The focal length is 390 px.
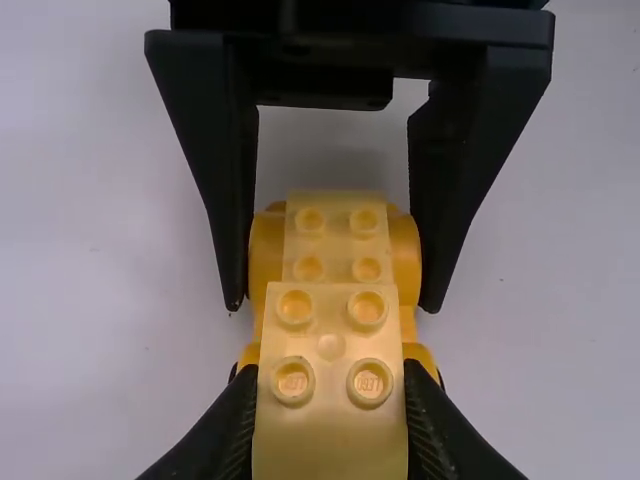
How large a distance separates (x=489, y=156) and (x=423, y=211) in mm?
33

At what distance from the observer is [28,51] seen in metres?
0.207

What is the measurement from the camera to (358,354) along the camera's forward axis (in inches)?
3.31

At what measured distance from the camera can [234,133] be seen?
0.100m

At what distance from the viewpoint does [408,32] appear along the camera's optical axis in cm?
9.2

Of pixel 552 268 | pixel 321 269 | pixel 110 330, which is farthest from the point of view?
pixel 552 268

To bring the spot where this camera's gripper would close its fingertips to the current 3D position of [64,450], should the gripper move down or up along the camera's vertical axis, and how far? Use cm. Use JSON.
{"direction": "down", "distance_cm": 2.9}

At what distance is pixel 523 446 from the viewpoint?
128 mm

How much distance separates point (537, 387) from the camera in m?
0.138

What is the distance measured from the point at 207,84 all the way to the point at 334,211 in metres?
0.049

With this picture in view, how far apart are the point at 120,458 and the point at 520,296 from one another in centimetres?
15.2

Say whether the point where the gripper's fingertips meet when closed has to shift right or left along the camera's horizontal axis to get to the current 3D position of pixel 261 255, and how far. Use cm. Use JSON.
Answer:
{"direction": "left", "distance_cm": 2.0}

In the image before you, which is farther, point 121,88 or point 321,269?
point 121,88

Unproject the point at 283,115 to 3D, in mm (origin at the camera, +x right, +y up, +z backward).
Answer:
(-23, 64, -195)

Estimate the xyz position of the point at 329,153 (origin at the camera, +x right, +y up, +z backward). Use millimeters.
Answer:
(0, 43, -186)

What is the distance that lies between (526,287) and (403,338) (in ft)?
0.246

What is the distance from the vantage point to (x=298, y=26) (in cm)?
9.1

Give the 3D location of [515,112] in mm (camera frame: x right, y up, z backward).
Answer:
(48, 34, -100)

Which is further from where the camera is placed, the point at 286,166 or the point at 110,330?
the point at 286,166

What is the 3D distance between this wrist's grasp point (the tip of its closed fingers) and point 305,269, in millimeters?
31

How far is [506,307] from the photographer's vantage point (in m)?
0.152

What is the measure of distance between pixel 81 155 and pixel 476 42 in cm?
16.9

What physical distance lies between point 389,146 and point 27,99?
0.180 meters

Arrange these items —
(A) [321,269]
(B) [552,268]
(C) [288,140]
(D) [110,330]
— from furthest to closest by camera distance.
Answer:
(C) [288,140] → (B) [552,268] → (D) [110,330] → (A) [321,269]

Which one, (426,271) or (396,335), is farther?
(426,271)

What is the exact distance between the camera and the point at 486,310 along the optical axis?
0.497 feet

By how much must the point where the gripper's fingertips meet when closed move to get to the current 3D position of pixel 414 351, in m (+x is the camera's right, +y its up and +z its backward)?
(0.022, 0.006, -0.010)
